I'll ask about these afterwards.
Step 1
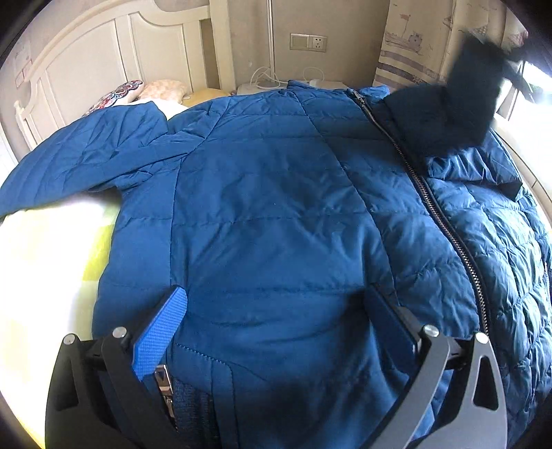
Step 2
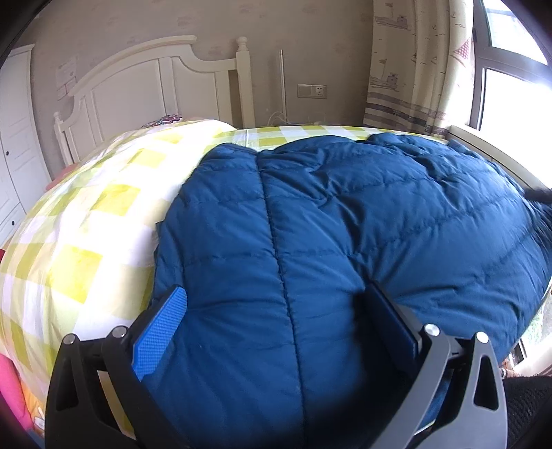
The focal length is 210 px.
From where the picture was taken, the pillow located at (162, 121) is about 33.9 in away.
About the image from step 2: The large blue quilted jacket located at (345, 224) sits 5.3 in from the camera.
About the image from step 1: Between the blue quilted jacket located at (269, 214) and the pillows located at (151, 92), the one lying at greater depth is the pillows.
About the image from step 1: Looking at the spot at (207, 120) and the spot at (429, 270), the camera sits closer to the spot at (429, 270).
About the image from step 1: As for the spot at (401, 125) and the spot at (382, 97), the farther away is the spot at (382, 97).
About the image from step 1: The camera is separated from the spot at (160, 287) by 4.1 in.
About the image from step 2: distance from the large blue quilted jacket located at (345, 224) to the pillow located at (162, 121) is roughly 42.6 in
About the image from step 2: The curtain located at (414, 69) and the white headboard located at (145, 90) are 55.9 in apart.
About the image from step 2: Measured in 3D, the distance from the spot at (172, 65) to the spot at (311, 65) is 31.4 in.
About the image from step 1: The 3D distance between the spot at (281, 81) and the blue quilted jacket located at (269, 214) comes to 36.8 in.
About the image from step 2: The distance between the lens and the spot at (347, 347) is 3.4 in.
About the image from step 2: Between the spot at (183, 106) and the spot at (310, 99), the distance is 29.2 in.
